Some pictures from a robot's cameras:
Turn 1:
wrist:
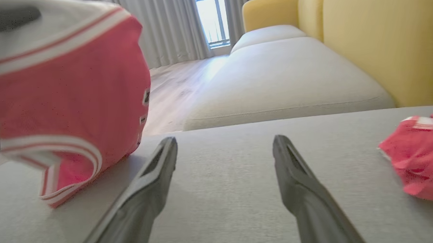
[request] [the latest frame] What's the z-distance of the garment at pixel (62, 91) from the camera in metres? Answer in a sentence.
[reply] The camera is 0.234 meters from the garment at pixel (62, 91).
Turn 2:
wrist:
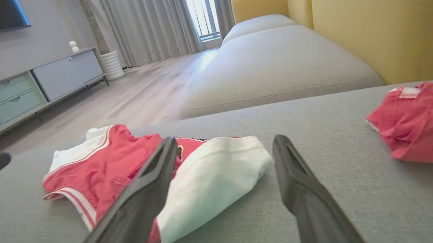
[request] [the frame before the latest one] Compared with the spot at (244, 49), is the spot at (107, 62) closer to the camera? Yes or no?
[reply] yes
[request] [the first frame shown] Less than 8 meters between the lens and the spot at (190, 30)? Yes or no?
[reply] yes
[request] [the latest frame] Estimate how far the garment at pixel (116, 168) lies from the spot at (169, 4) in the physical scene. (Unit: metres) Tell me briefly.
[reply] approx 3.786 meters
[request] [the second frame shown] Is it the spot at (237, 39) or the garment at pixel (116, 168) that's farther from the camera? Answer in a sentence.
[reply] That would be the spot at (237, 39).
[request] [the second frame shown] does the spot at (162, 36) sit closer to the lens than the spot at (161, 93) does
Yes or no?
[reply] no
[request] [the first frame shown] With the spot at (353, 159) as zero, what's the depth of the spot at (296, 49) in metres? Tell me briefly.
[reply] 0.801 meters, approximately.
